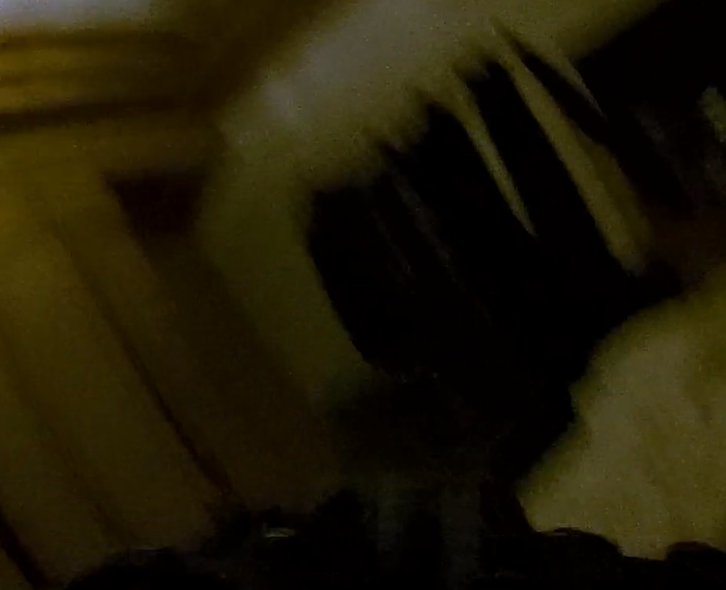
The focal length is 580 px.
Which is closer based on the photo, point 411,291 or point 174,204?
point 411,291

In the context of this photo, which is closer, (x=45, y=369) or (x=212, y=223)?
(x=45, y=369)

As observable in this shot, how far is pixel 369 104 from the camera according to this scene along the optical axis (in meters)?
2.462

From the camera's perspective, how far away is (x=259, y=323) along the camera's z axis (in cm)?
308.8

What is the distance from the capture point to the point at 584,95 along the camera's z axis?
1.789m

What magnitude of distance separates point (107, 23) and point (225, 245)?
1387 millimetres

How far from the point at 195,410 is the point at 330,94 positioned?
1.476m

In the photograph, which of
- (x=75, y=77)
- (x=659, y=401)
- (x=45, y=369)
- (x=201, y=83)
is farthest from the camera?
(x=201, y=83)

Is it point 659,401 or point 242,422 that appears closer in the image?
point 659,401

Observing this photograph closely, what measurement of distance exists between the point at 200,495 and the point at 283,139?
1.673m

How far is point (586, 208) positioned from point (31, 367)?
188.4 cm

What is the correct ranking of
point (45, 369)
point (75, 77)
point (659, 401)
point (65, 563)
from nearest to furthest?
point (659, 401)
point (65, 563)
point (45, 369)
point (75, 77)

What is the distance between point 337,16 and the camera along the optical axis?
2.481m

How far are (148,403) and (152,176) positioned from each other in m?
1.135

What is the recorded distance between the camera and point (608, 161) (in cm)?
182.9

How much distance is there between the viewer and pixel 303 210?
259.8 centimetres

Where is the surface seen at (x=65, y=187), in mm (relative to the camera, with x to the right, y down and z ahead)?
(-1220, -468, 2187)

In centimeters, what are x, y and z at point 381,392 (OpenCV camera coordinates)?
(2.9, 15.7, 94.8)

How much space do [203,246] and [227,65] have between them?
39.70 inches

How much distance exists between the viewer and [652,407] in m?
0.791

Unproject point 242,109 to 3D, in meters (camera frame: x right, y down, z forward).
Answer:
(-0.620, -0.956, 2.893)

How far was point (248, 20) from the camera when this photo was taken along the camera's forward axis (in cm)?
250.4

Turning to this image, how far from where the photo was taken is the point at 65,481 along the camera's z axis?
158.5 cm
